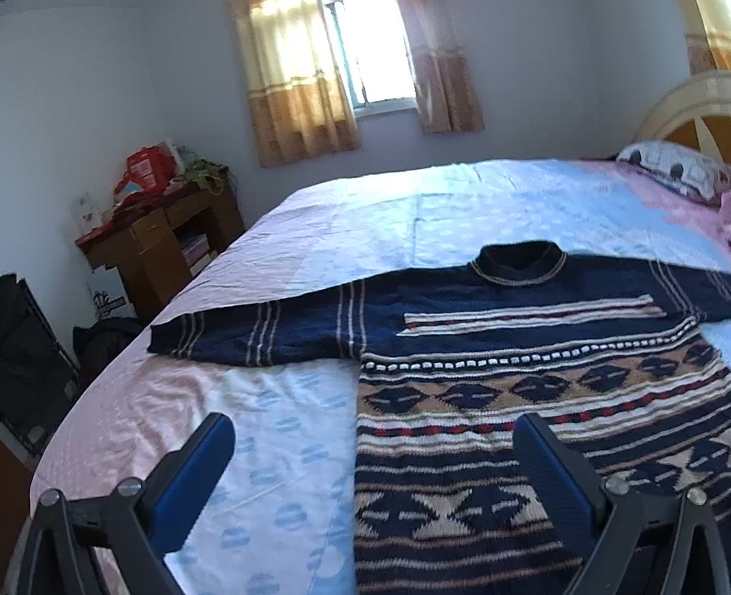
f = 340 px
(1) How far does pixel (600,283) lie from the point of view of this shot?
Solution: 41.9 centimeters
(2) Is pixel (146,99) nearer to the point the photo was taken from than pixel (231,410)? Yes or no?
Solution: No
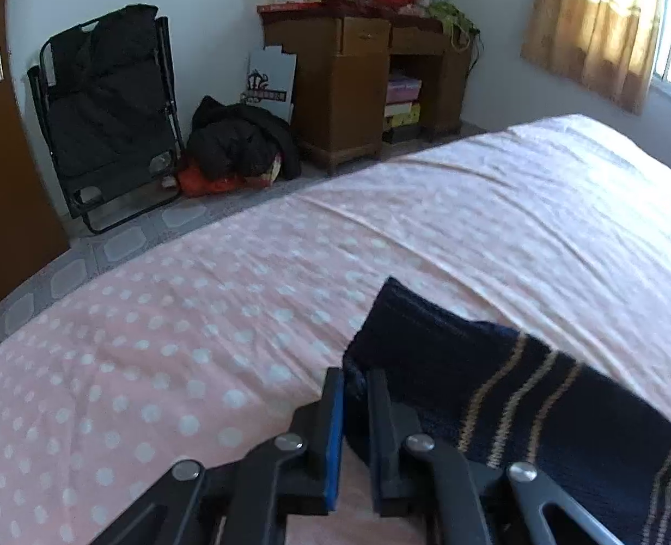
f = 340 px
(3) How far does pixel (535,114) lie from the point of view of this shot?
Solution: 152.5 centimeters
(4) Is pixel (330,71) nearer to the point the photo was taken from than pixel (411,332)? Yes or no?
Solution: No
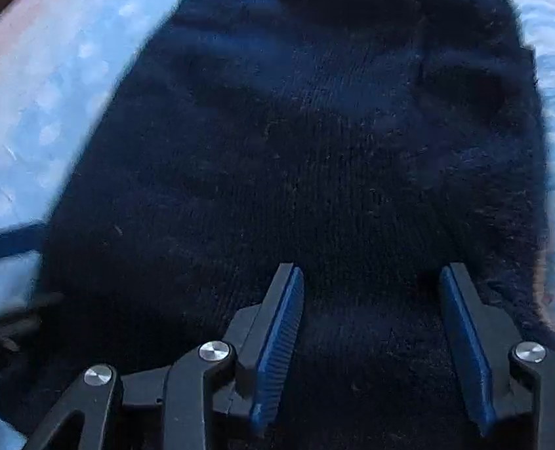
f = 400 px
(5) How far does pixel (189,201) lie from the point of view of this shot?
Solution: 16.4 centimeters
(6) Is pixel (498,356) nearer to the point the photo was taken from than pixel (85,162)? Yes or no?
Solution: Yes
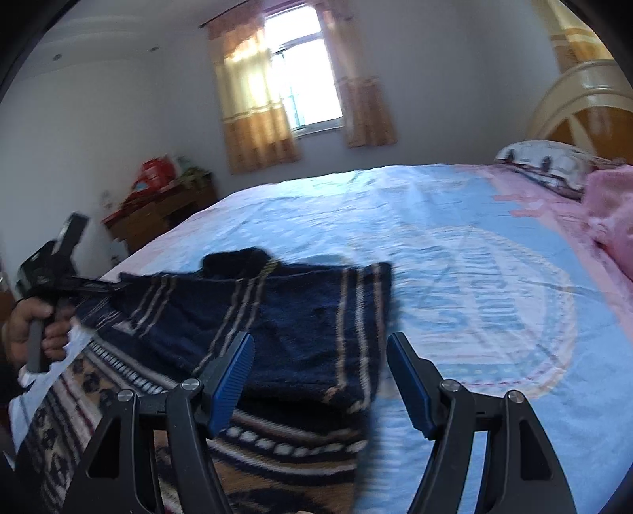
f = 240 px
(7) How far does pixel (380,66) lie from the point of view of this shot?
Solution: 143.2 centimeters
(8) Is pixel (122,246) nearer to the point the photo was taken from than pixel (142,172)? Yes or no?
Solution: Yes
